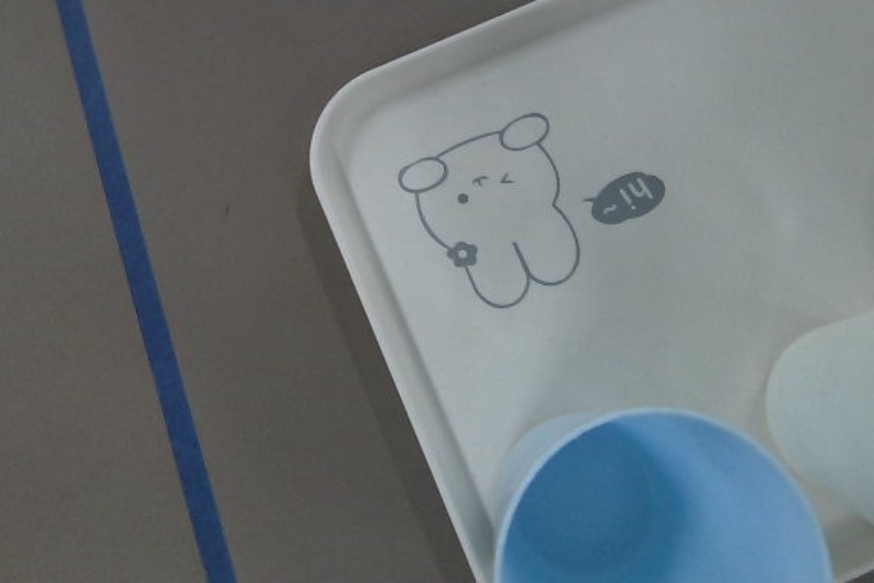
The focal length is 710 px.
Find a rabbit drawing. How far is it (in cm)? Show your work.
Position in the image: (491, 209)
Endpoints: (468, 139), (531, 284)
Size in pixels = sqrt((531 - 468)^2 + (284 - 139)^2) = 158 px
Physical size: about 5.9 cm
Depth = focal length * physical size / size in pixels = 710 * 5.9 / 158 = 26.5 cm
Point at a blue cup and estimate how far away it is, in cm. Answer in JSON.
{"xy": [662, 505], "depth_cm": 23.5}
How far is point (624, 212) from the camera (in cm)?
26.0
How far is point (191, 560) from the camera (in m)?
0.25
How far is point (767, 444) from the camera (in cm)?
24.4
